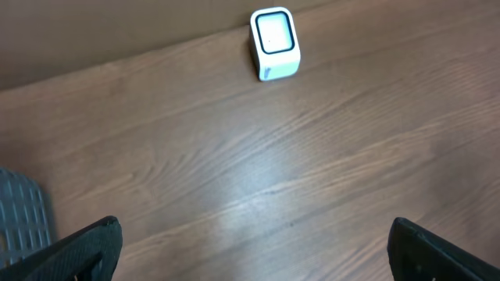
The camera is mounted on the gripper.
the grey basket seen at [26, 227] forward offset from the gripper tips along the gripper's axis ... 19 cm
hand lateral shift for the grey basket seen at [26, 227] ... 31 cm to the left
